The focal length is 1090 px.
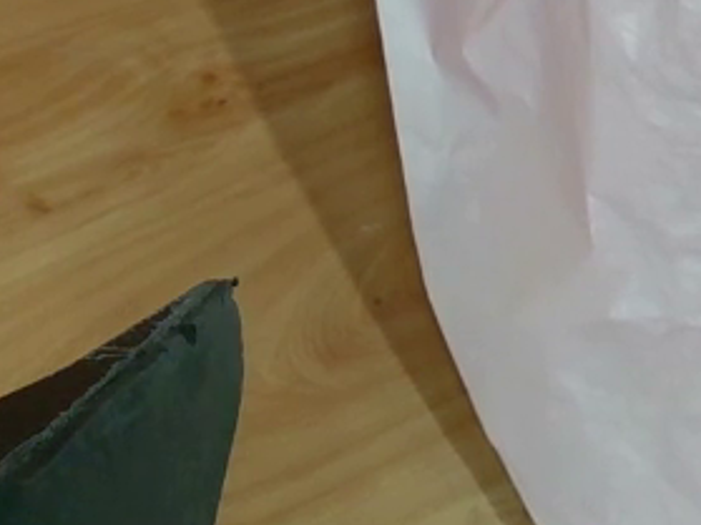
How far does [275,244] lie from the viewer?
15.92 inches

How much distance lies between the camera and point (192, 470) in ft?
0.426

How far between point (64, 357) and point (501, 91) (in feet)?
0.571

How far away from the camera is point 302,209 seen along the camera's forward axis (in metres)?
0.409

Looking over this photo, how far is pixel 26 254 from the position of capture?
0.396 meters

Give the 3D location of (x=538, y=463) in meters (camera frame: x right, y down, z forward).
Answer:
(0.066, 0.069, 0.374)

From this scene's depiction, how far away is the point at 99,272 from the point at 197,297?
10.40 inches

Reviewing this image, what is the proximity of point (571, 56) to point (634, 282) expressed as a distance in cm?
9.4

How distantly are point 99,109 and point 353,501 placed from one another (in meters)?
0.171

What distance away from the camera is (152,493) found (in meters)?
0.114

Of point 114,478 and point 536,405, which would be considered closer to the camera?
point 114,478

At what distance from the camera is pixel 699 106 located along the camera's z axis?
0.437 m

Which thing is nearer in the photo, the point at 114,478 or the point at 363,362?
the point at 114,478

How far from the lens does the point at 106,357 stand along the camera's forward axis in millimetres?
116

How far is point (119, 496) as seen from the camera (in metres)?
0.105

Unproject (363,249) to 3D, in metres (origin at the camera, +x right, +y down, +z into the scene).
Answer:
(0.006, -0.005, 0.407)

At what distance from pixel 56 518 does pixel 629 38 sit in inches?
15.51

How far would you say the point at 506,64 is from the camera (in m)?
0.378

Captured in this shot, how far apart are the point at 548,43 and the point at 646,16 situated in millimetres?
70

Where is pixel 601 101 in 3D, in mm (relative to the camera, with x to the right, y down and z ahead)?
(103, -66, 432)
